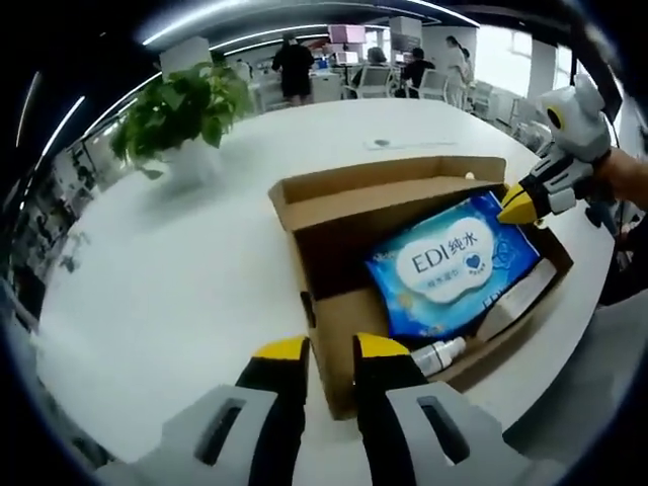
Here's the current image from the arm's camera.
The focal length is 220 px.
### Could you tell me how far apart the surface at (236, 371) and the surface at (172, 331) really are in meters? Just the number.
0.117

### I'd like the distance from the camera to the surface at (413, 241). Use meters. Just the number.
0.207

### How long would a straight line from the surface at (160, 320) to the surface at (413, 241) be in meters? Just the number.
0.352

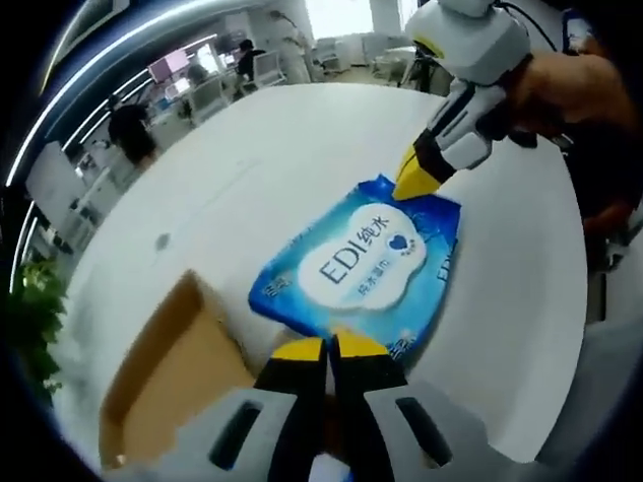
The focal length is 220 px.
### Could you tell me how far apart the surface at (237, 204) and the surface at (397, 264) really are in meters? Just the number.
0.245

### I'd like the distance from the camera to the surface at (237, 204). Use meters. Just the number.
0.301

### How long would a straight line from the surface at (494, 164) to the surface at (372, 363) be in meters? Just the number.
0.346

